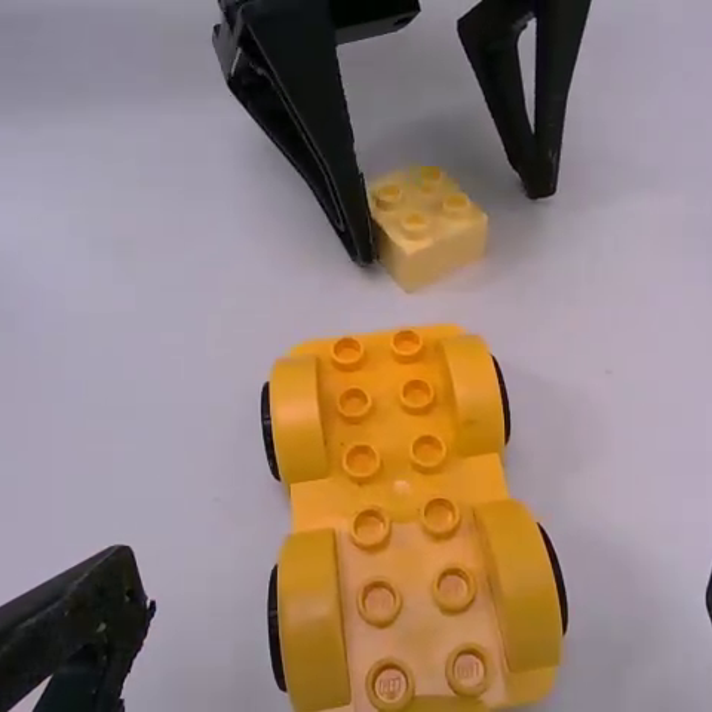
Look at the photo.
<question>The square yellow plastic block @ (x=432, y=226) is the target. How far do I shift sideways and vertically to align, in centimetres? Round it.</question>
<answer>right by 0; up by 3</answer>
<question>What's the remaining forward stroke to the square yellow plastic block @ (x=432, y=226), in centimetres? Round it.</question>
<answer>12</answer>
